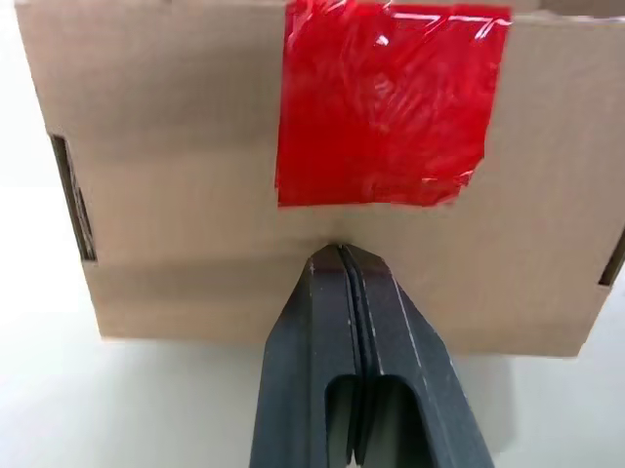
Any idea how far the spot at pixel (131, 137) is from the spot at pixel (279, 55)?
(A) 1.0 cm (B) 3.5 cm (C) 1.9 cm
B
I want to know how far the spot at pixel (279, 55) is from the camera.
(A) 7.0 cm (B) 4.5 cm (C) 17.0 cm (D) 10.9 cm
A
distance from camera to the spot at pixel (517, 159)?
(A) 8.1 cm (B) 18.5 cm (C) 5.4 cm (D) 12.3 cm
A
